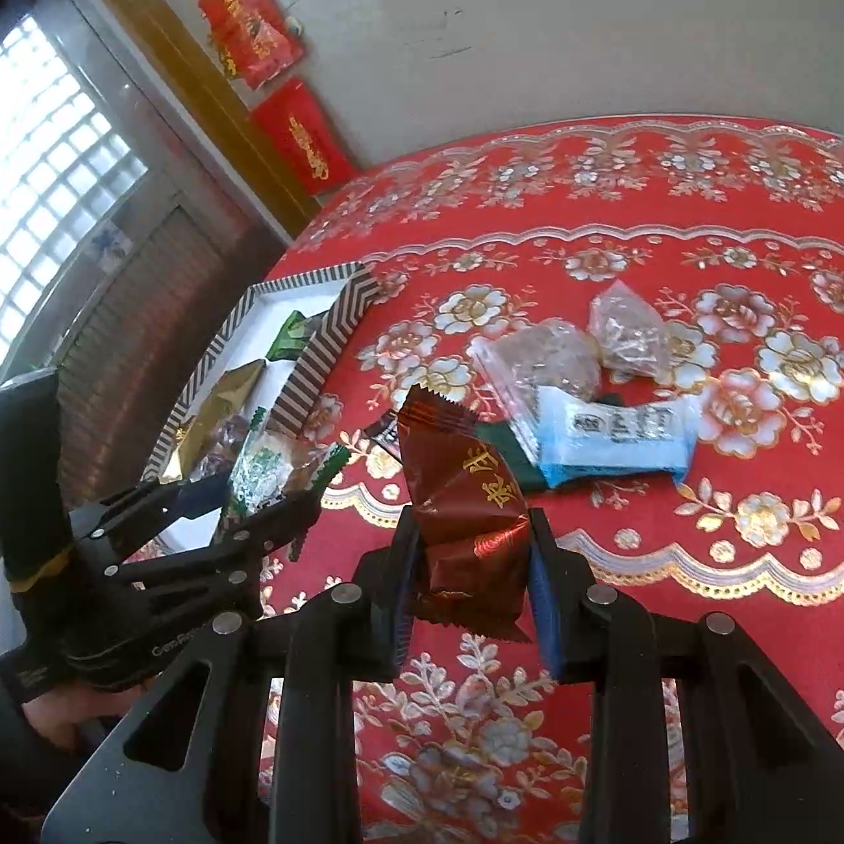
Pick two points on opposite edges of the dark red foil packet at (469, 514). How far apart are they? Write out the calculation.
Actual size ≈ 2.9 cm
Endpoints: (415, 519), (526, 509)
Apparent size = sqrt((526 - 415)^2 + (519 - 509)^2) = 111 px
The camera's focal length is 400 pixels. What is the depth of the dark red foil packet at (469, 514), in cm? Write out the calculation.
Distance = focal length * actual size / apparent size = 400 * 2.9 / 111 = 10.5 cm
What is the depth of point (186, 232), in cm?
56.5
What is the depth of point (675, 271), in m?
0.25
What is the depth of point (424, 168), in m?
0.52
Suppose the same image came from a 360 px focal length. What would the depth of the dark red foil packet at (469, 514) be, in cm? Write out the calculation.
Distance = focal length * actual size / apparent size = 360 * 2.9 / 111 = 9.4 cm
